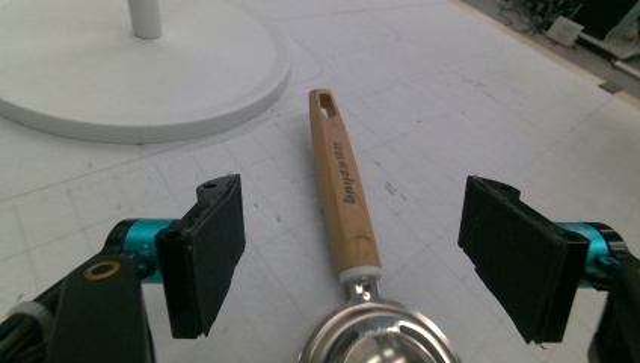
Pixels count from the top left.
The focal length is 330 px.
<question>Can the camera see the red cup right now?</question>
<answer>No</answer>
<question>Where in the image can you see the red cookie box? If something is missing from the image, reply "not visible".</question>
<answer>not visible</answer>
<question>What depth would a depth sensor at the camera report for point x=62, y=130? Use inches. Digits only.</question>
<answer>6.7</answer>
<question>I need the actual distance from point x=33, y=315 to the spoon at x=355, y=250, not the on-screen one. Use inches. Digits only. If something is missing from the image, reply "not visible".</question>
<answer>4.4</answer>
